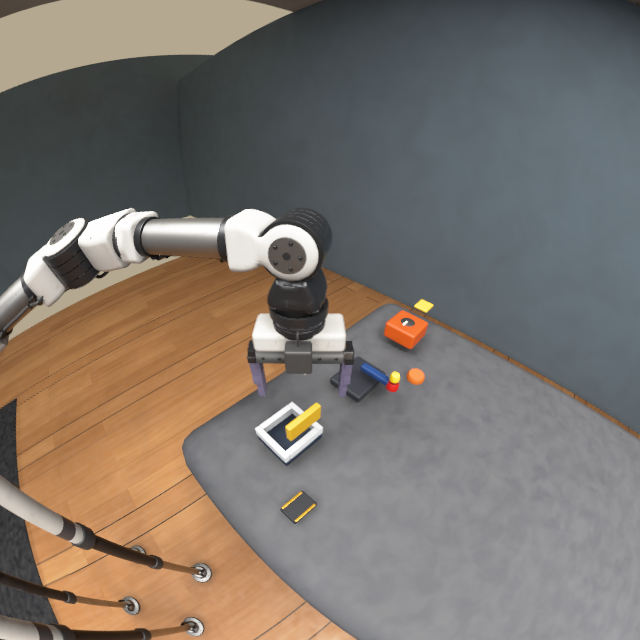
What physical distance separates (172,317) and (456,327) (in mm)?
2514

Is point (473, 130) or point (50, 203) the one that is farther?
point (50, 203)

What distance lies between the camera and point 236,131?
3094 mm

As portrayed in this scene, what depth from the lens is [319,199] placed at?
8.833 ft

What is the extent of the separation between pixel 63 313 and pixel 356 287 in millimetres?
3423

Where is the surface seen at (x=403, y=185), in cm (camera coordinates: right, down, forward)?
(67.1, -108.1, 200.4)

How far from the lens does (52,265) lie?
268mm

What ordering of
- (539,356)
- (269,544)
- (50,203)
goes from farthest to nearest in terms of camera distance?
1. (50,203)
2. (539,356)
3. (269,544)

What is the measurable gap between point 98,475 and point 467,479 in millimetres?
1762

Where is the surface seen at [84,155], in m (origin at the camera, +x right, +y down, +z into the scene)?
(-4.130, -2.885, 3.047)

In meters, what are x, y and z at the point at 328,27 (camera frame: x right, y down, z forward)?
(0.079, -2.701, 1.565)

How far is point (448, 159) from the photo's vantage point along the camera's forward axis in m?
1.644

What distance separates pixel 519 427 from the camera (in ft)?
1.752

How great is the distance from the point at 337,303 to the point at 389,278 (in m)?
0.542

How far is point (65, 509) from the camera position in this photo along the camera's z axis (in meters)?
0.822

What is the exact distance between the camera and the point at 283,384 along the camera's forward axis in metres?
0.665

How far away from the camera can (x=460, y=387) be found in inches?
25.71

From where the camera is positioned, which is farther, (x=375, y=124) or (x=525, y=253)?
(x=375, y=124)

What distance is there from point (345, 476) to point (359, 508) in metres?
0.071

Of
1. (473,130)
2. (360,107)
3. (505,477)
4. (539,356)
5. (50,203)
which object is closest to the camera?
(505,477)

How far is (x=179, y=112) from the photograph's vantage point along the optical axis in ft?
12.906

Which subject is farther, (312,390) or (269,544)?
(312,390)

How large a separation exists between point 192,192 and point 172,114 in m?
1.743
